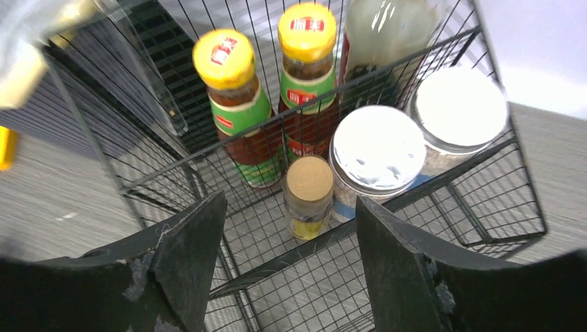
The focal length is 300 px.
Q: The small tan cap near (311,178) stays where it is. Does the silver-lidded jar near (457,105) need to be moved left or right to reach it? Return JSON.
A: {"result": "left"}
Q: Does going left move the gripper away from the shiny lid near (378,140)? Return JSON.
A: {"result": true}
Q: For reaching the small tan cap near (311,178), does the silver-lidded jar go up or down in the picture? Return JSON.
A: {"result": "down"}
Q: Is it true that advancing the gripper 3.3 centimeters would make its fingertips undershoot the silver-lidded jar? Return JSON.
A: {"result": true}
